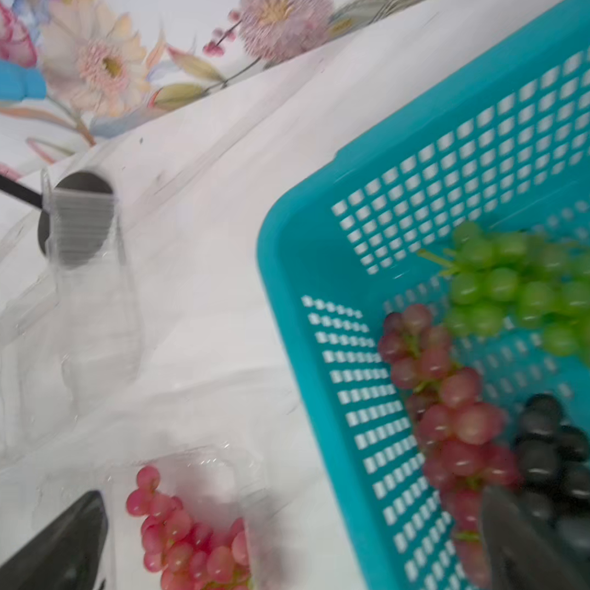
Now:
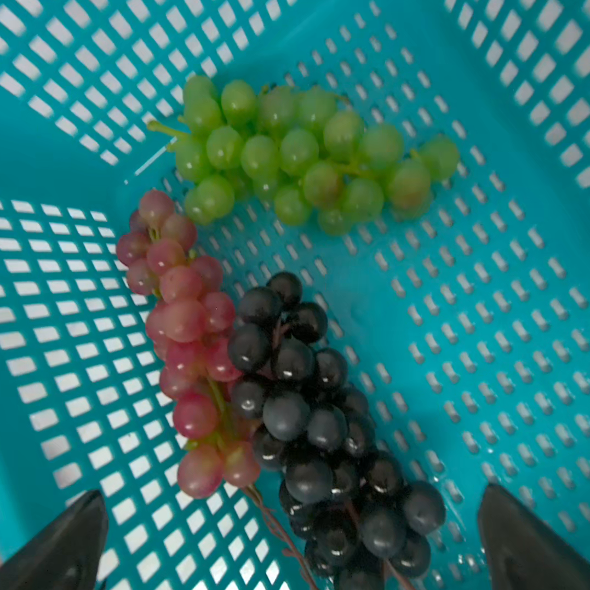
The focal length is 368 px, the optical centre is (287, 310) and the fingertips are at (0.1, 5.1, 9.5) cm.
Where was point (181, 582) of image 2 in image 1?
out of view
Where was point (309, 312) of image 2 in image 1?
[576, 437]
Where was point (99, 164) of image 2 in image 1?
[363, 273]
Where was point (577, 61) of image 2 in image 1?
out of view
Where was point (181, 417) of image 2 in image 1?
[461, 508]
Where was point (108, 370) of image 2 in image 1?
[393, 452]
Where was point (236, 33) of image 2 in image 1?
[506, 193]
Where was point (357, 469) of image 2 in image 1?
out of view
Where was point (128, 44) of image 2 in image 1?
[431, 199]
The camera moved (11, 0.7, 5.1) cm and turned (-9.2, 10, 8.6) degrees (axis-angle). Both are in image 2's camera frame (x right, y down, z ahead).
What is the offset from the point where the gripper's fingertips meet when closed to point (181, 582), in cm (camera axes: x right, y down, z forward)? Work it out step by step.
Match in image 1: out of view, so can't triangulate
Depth ≈ 14.8 cm
Right of the camera ≈ -4.3 cm
Down from the camera ≈ 10.2 cm
From the fingertips = (right, down, depth) - fingertips = (-4.3, 10.2, 14.8) - (0.1, 5.1, 9.5) = (-4.4, 5.1, 5.3) cm
Between the fingers? no
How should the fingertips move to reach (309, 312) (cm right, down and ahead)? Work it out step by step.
Match in image 1: (576, 437)
Lens distortion: small
Corrected for the turn = (576, 437) rotated by (9.2, -10, -8.6) degrees = (486, 330)
Disparity in x = 486 - 309 = 177 px
Pixels from centre = 486 - 287 = 199 px
Depth = (focal length * move right - pixels from centre * move ahead) / disparity = (368 * 11 - 199 * 5.1) / 177 = (4048 - 1014.9) / 177 = 3033.1 / 177 = 17.1 cm
Right of the camera = (x - centre x) * depth / focal length = (309 - 287) * 17.1 / 368 = 1.0 cm
Down from the camera = (y - centre y) * depth / focal length = (312 - 310) * 17.1 / 368 = 0.1 cm
From the fingertips = (right, down, depth) - fingertips = (1.0, 0.1, 17.1) - (0.1, 5.1, 9.5) = (0.9, -5.0, 7.6) cm
Between the fingers? no
